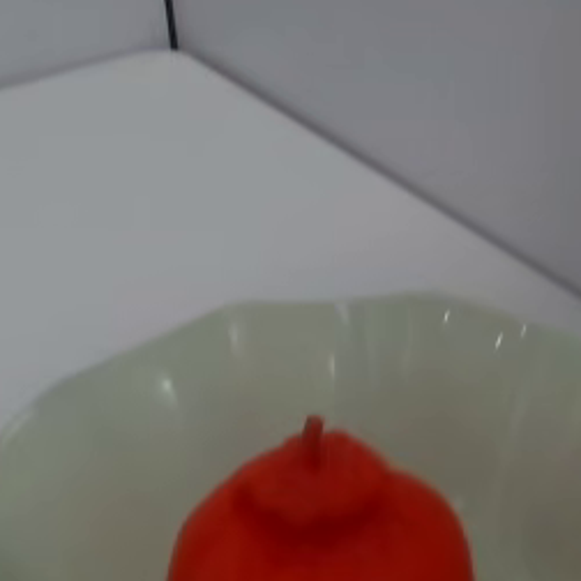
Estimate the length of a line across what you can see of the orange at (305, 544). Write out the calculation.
Real span: about 8.0 cm
Endpoints: (174, 544), (466, 544)
Span in pixels = 466 - 174 = 292 px
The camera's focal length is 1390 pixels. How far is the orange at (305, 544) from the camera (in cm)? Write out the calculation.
Distance = focal length * real span / span in pixels = 1390 * 8.0 / 292 = 38.1 cm
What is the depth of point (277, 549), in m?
0.370
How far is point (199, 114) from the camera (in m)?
0.760
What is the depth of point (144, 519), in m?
0.430
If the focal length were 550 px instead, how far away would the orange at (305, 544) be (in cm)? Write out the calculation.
Distance = focal length * real span / span in pixels = 550 * 8.0 / 292 = 15.1 cm
